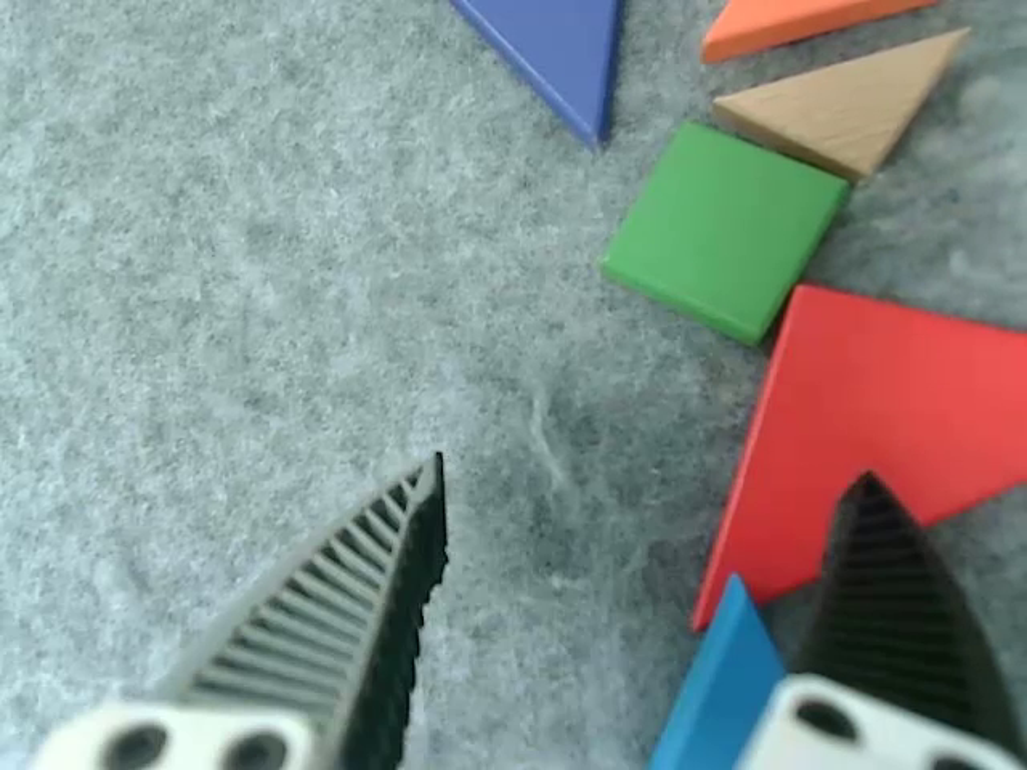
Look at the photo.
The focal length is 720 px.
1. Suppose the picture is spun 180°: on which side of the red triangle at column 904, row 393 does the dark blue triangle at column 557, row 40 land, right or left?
Right.
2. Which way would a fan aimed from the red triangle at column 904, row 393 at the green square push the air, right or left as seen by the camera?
Left.
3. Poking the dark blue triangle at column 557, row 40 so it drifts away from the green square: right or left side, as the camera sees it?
Right.
